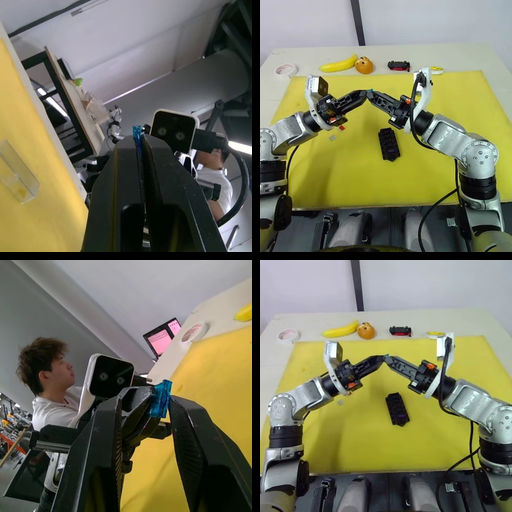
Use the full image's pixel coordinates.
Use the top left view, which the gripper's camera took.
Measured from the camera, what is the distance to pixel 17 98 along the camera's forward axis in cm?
45.5

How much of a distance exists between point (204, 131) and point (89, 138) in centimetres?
120.4

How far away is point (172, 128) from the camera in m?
0.21

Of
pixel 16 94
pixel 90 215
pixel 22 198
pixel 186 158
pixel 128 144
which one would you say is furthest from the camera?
pixel 16 94

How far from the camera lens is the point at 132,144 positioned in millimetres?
82

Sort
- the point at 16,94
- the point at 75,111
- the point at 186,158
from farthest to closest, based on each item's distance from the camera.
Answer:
the point at 75,111 > the point at 16,94 > the point at 186,158

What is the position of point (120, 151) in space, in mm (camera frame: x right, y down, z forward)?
(-2, 9, 75)

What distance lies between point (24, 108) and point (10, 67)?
12.0cm

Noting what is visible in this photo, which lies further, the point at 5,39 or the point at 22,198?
the point at 5,39

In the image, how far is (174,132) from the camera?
209 mm

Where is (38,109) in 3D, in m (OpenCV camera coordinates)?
(-0.251, -0.049, 0.568)

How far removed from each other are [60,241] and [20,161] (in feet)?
0.54

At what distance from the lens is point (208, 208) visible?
6.1 cm

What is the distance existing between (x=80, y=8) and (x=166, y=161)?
1.43m

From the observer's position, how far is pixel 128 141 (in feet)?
0.28

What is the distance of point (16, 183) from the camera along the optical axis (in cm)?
26.7

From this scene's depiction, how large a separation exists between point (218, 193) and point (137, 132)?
215 millimetres

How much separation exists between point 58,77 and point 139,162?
1357mm

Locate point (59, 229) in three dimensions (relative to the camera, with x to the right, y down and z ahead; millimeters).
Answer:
(-121, 188, 364)

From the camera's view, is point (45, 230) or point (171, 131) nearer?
point (171, 131)

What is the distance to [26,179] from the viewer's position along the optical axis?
281mm

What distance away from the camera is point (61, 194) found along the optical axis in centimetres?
45.4

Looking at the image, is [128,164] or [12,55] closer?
[128,164]
